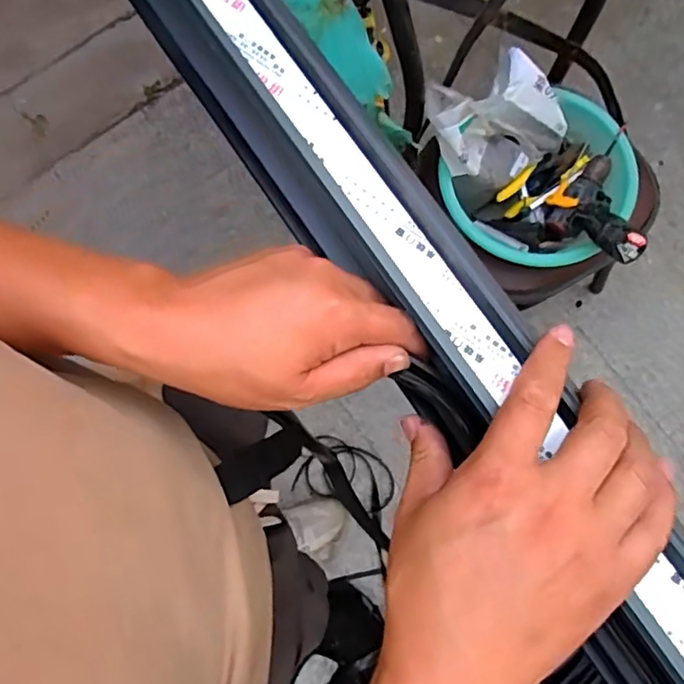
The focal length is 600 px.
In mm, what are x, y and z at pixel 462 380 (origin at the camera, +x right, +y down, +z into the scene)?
(65, 21, 323)

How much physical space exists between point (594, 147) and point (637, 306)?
0.592 m

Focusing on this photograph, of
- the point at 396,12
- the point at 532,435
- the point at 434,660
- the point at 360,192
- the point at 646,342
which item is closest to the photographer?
the point at 434,660

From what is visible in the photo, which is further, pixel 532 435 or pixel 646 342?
pixel 646 342

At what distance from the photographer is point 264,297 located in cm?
31.2

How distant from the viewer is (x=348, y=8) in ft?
2.359

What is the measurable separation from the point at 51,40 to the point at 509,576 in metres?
1.840

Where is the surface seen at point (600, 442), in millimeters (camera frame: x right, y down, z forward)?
(122, 48, 282)

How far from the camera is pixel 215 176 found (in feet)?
5.075

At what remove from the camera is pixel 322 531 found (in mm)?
1333

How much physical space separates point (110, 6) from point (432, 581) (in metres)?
1.815

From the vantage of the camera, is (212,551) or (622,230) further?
(622,230)

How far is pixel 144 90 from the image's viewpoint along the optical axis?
1588 millimetres

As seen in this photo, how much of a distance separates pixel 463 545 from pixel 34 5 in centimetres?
188.3

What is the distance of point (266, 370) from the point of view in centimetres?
31.2

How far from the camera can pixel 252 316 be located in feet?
1.019

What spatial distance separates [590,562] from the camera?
27.4 cm

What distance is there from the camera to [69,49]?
159.9cm

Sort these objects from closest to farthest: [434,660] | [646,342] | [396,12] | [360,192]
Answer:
[434,660] → [360,192] → [396,12] → [646,342]

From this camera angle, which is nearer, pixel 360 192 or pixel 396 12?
pixel 360 192

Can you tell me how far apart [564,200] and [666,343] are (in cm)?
66.6

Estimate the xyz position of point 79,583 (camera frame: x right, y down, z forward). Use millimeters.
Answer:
(-105, 96, 239)

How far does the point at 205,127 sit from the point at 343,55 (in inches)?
36.55
